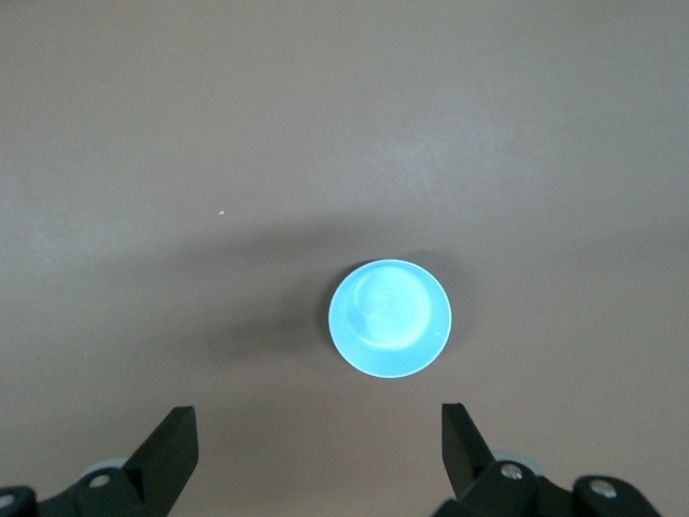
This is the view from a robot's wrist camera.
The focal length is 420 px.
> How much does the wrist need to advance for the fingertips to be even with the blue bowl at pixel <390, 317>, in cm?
28.3 cm
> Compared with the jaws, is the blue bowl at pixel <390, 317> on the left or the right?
right
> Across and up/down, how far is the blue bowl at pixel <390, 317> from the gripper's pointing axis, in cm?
right 6.0 cm, down 3.5 cm
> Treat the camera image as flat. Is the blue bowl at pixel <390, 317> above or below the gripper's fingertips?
above
